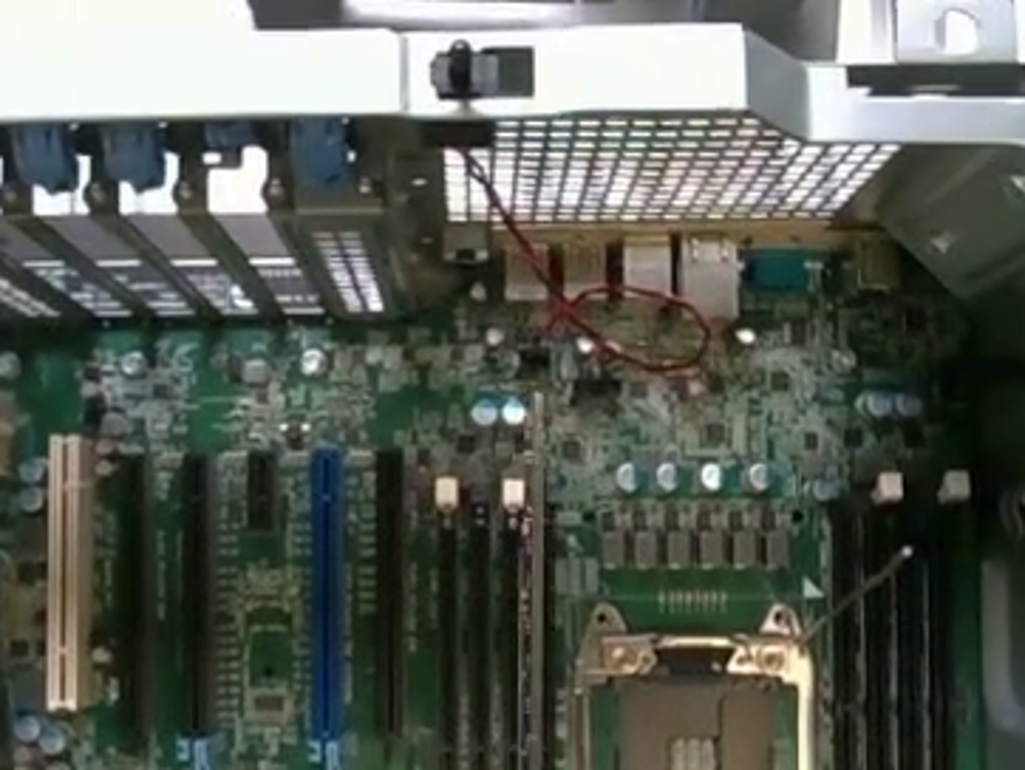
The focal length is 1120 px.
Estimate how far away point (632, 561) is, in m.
0.355
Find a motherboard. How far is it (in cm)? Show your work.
Position in the image: (378, 629)
Edge pixels: (13, 716), (974, 662)
Size in the image = sqrt((974 - 13)**2 + (716 - 662)**2) = 963 px
Real size ~ 30.7 cm
Distance = focal length * real size / size in the image = 1120 * 30.7 / 963 = 35.7 cm
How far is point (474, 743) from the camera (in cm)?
35.6
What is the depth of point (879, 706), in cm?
35.3
